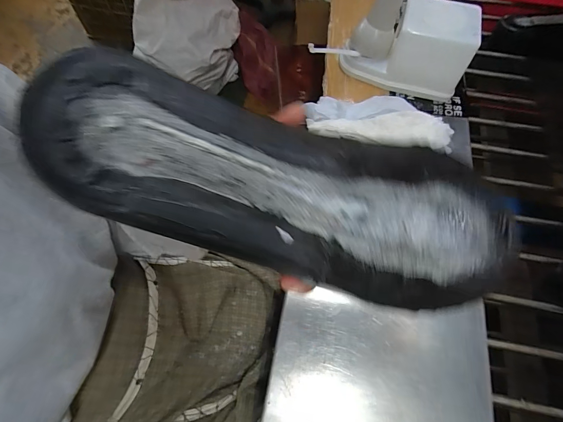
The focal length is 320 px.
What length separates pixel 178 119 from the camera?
134mm

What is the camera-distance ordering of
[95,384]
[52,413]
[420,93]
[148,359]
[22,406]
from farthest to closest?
[420,93] > [148,359] > [95,384] > [52,413] > [22,406]

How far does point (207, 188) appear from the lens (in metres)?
0.14

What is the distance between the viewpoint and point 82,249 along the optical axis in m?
0.30

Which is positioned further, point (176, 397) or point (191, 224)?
point (176, 397)

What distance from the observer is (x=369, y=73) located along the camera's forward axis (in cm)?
54.5

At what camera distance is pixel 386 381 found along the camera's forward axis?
0.35 m

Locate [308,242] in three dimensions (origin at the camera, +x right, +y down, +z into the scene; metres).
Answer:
(0.012, 0.014, 0.147)

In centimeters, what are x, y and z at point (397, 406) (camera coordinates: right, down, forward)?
(12.4, 20.8, 34.4)

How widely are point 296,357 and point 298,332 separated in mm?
26

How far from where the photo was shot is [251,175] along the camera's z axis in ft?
0.47

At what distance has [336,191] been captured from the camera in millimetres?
154

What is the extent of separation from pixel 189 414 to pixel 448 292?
1.257 ft

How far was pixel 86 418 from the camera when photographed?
33.3cm

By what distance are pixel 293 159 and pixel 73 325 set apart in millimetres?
252

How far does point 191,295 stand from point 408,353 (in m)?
0.30

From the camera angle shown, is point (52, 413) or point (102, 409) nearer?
point (52, 413)

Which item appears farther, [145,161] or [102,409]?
[102,409]

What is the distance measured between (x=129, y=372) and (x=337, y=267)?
0.33 m

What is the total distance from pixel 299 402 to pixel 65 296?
0.25m

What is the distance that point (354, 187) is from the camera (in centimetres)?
15.9

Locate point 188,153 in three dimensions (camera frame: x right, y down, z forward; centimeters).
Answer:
(-3.8, -2.4, 13.4)

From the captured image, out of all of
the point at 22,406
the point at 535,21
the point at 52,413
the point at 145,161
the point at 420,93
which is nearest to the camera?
the point at 145,161
